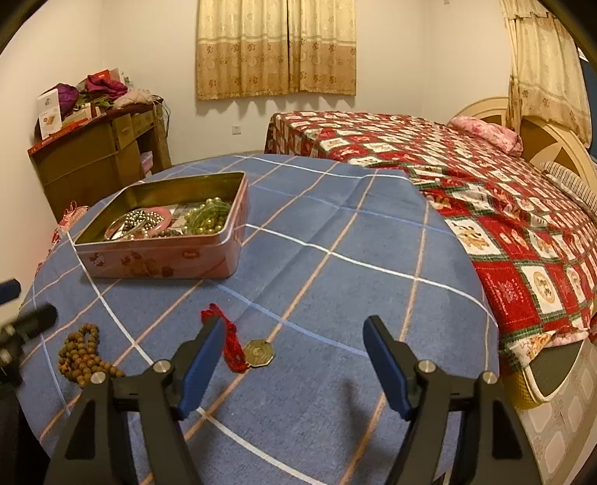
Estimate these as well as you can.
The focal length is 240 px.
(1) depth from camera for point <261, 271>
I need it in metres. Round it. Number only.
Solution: 0.22
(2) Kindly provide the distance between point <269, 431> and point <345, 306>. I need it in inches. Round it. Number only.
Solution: 4
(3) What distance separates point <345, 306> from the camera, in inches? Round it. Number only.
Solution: 7
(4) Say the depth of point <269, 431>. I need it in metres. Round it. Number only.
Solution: 0.11
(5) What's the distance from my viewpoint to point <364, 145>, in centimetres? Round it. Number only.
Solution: 60
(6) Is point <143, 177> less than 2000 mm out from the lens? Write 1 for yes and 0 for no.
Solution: 1
